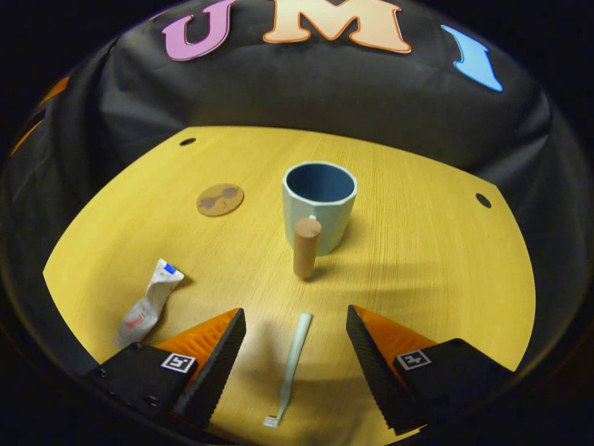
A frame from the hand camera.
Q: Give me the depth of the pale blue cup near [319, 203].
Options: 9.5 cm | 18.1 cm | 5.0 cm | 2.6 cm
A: 18.1 cm
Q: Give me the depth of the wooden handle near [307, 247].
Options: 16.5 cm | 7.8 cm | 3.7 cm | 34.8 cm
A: 16.5 cm
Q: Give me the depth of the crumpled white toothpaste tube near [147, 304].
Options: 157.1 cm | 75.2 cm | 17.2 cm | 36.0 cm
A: 17.2 cm
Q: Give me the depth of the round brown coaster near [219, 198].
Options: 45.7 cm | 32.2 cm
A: 32.2 cm
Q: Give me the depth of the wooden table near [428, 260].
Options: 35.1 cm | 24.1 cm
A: 24.1 cm
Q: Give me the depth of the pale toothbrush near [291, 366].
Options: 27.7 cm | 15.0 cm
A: 15.0 cm
